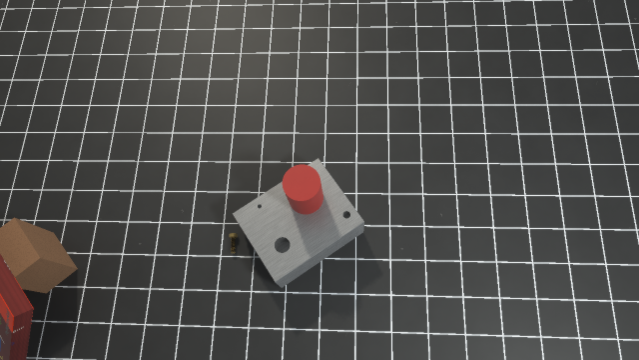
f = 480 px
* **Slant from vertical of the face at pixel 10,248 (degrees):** 90 deg
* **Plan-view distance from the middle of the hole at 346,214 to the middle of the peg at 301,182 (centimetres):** 4.8 centimetres
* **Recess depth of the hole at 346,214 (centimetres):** 1.2 centimetres
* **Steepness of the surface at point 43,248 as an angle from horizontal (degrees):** 90 deg
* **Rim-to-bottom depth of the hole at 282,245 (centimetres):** 2.0 centimetres
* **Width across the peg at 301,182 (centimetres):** 3.8 centimetres
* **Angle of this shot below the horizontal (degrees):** 70 deg
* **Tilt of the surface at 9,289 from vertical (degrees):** 50 deg
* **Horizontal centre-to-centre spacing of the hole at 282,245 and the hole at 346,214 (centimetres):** 7.5 centimetres
